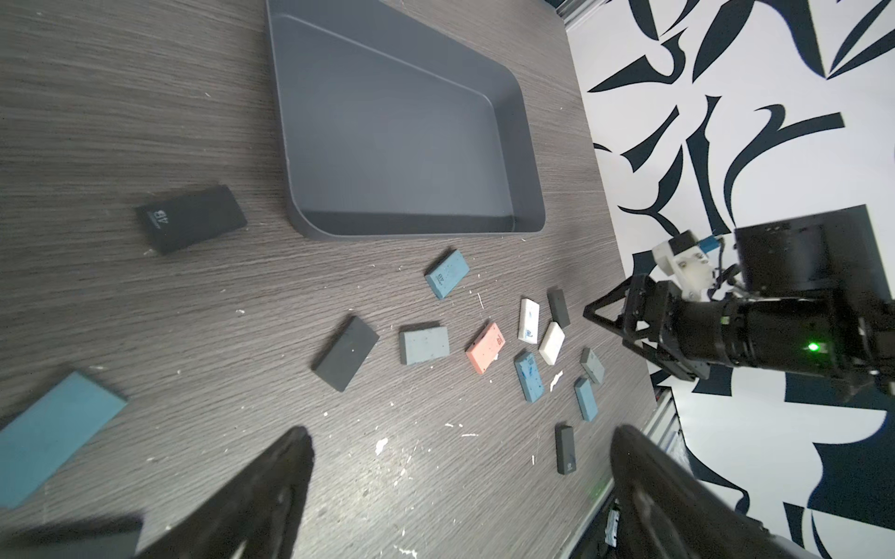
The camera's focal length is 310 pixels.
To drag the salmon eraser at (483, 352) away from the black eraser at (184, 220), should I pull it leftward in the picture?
No
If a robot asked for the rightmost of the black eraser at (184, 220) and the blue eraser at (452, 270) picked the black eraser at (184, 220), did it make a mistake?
Yes
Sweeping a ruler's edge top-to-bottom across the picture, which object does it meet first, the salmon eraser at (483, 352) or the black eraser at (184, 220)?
The black eraser
